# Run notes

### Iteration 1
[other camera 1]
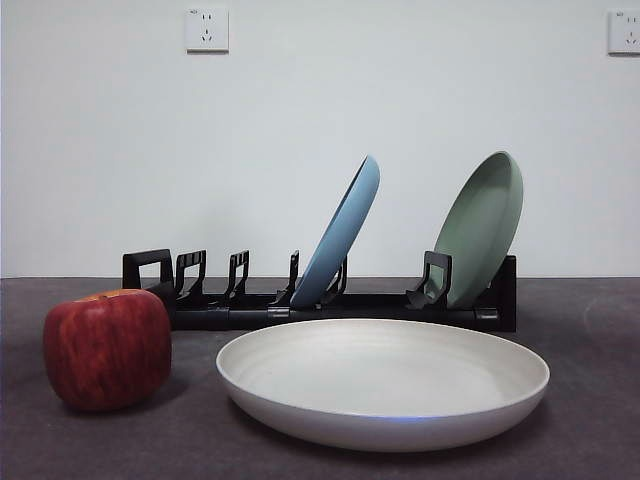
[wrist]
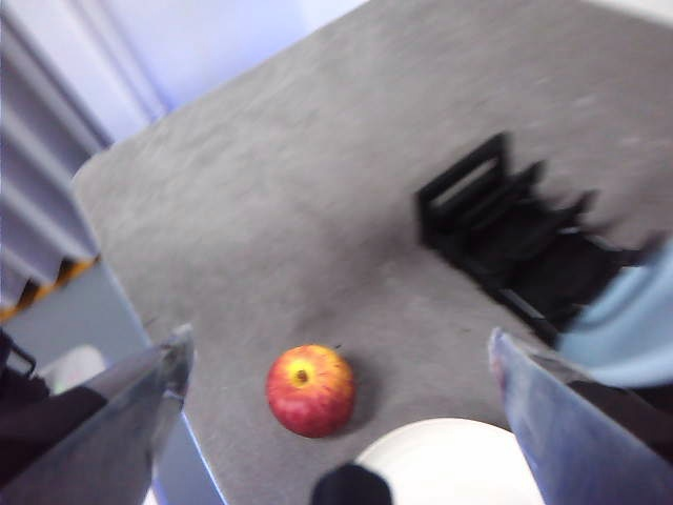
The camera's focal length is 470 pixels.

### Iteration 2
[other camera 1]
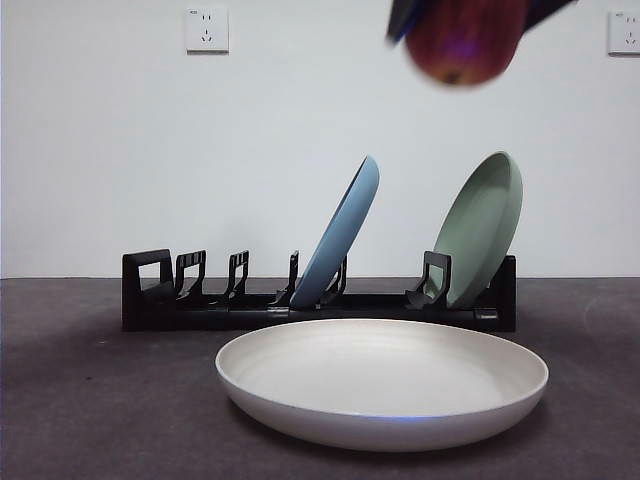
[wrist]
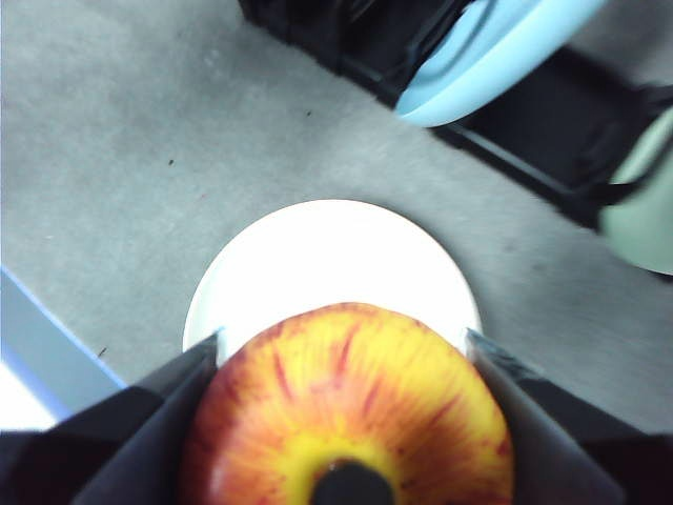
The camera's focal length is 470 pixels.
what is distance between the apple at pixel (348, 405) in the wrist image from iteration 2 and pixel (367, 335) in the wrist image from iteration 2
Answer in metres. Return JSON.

{"estimate_m": 0.014}

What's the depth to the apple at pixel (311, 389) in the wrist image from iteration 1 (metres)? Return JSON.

{"estimate_m": 0.376}

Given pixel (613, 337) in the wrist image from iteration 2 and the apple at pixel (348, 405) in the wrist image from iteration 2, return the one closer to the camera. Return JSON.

{"estimate": "apple at pixel (348, 405) in the wrist image from iteration 2"}

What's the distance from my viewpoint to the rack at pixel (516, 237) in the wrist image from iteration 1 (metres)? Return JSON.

{"estimate_m": 0.468}

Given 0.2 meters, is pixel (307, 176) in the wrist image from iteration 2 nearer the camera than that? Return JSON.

{"estimate": false}

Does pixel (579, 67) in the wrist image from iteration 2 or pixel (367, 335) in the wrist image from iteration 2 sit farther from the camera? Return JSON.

{"estimate": "pixel (579, 67) in the wrist image from iteration 2"}

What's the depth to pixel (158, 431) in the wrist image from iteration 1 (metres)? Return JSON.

{"estimate_m": 0.104}

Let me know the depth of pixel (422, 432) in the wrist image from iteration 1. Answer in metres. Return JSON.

{"estimate_m": 0.377}

